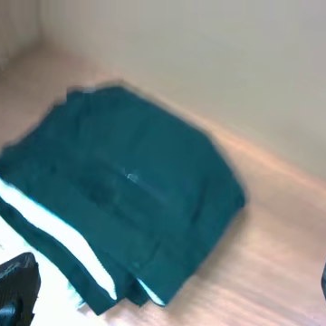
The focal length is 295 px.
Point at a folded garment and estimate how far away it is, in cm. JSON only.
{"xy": [121, 199], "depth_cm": 36.7}
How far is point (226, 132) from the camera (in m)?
0.541
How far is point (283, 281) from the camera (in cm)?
43.1
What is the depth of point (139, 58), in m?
0.503
